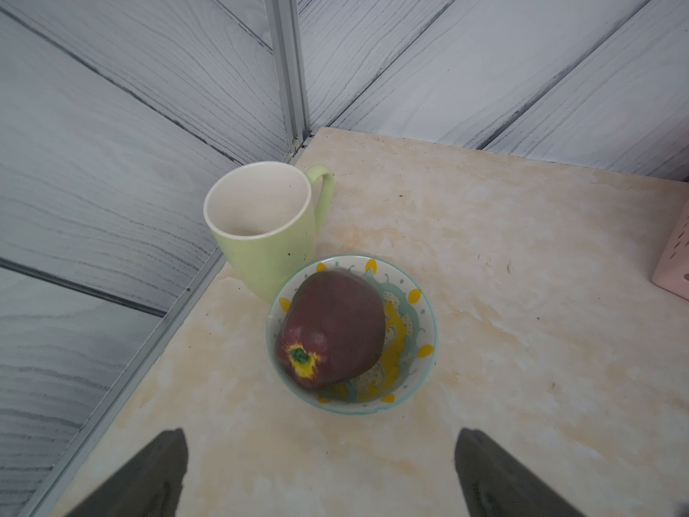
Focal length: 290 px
How far are you from the patterned bowl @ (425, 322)? Measure from the fingertips. Round it.
Answer:
~13 cm
Is the dark red fruit right of the gripper or left of it?
Answer:
right
Report the distance the dark red fruit lies ahead of the fingertips along the gripper's heading. Round it.
Answer:
~8 cm
